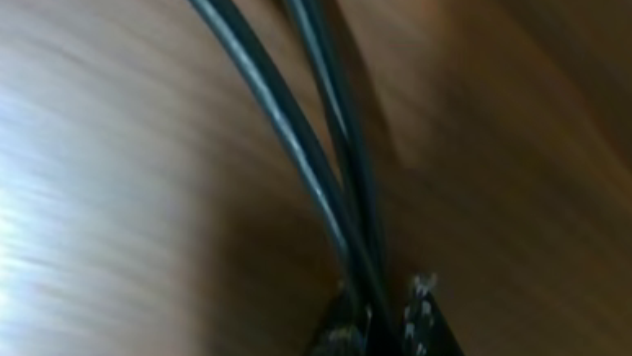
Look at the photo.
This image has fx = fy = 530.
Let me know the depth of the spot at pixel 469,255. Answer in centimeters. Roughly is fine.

about 10 cm

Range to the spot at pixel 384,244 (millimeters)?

about 98 mm

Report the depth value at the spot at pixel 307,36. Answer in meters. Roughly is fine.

about 0.08 m

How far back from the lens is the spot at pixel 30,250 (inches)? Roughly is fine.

about 3 in

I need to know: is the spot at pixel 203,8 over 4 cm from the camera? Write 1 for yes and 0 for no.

1

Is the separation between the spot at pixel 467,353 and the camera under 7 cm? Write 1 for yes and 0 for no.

0

